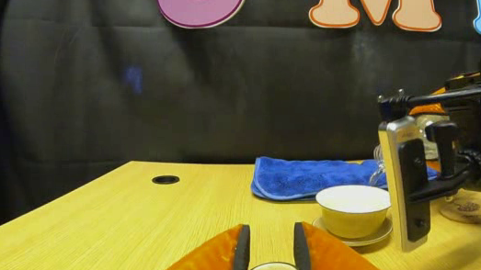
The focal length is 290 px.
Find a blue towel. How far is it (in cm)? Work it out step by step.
Location: (289, 181)
Opposite edges: (253, 178), (368, 180)
Span in the image = sqrt((368 - 253)^2 + (180 - 178)^2) = 115 px
True span ≈ 17.5 cm
Depth = focal length * true span / span in the image = 290 * 17.5 / 115 = 44.1 cm
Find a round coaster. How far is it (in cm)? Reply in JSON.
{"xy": [469, 210], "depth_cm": 29.8}
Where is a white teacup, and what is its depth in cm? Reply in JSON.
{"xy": [354, 204], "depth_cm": 27.4}
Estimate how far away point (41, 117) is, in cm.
51.7
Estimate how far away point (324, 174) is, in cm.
42.2
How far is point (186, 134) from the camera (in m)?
0.626
